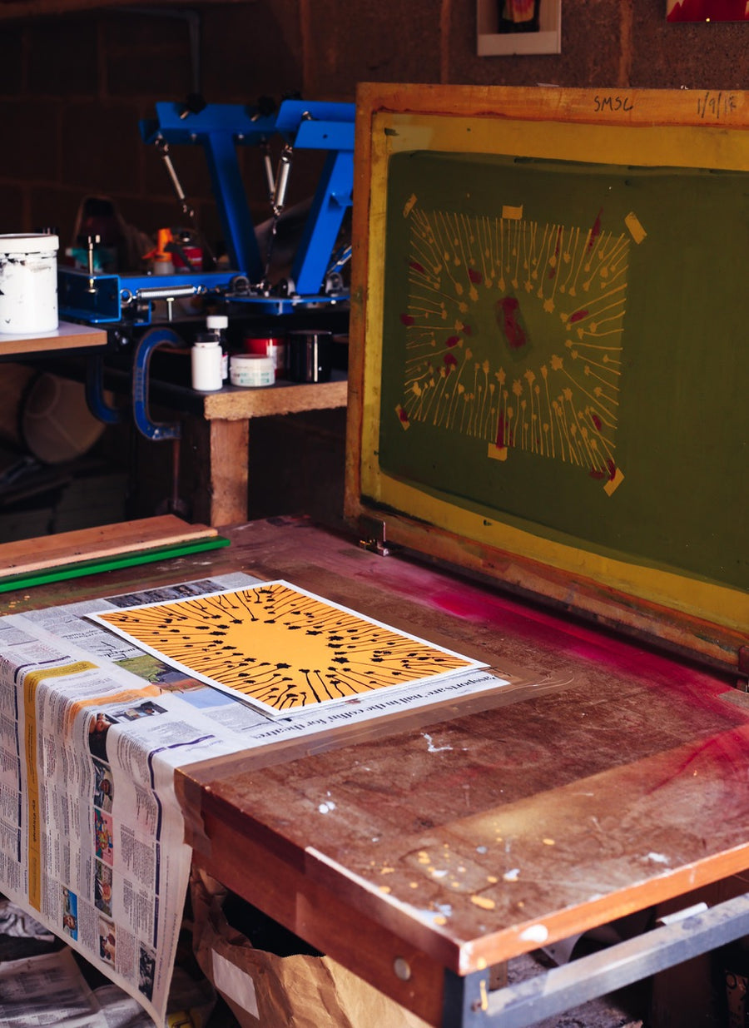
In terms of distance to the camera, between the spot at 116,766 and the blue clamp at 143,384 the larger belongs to the blue clamp at 143,384.
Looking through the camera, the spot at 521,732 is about 2.69 meters away.
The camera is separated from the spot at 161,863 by 2.63 meters.
